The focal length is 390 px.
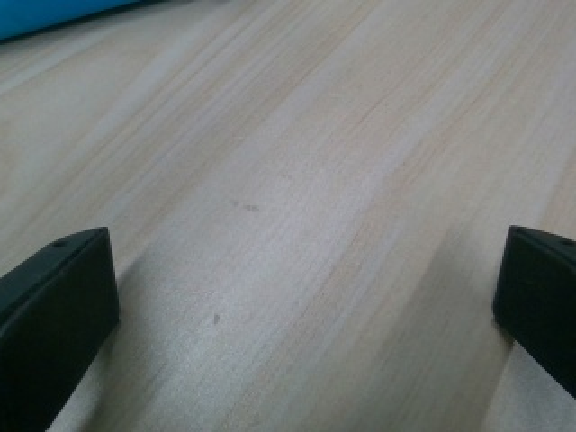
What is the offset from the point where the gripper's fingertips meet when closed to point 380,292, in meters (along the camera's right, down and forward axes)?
(0.020, 0.012, -0.014)

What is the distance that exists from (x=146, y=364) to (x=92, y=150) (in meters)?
0.066

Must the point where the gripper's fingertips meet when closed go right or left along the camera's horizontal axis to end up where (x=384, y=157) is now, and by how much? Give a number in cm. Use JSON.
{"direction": "right", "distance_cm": 2.6}

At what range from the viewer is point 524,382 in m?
0.093

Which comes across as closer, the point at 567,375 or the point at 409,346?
the point at 567,375

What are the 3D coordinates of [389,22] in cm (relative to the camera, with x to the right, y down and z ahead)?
(3.8, -7.2, 14.8)

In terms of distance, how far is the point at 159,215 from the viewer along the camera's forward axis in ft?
0.349

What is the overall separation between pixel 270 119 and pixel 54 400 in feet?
0.304

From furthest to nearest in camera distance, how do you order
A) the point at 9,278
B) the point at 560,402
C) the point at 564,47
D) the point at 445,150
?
the point at 564,47
the point at 445,150
the point at 560,402
the point at 9,278

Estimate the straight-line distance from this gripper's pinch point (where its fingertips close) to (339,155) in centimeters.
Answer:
2.9

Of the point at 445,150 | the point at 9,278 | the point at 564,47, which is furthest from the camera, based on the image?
the point at 564,47

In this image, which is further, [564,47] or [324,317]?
[564,47]

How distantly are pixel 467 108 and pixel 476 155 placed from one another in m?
0.019

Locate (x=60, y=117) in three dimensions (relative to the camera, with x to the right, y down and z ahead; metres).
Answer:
(-0.073, -0.031, 0.120)

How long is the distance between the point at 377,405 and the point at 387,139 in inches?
2.97

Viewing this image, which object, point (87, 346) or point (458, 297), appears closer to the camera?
point (87, 346)

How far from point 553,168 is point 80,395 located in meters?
0.142

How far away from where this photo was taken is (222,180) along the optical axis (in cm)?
11.3

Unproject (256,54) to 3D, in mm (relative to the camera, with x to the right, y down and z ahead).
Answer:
(-11, -57, 137)

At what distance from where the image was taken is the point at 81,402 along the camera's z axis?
8.4 cm

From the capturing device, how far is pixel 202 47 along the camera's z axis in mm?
137

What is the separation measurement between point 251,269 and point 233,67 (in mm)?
73

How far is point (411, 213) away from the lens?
111 mm

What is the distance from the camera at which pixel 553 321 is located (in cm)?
7.4

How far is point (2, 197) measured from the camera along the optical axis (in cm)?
10.6

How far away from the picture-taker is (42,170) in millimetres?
111

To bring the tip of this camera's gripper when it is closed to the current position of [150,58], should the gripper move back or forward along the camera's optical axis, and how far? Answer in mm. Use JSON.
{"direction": "forward", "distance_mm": 20}
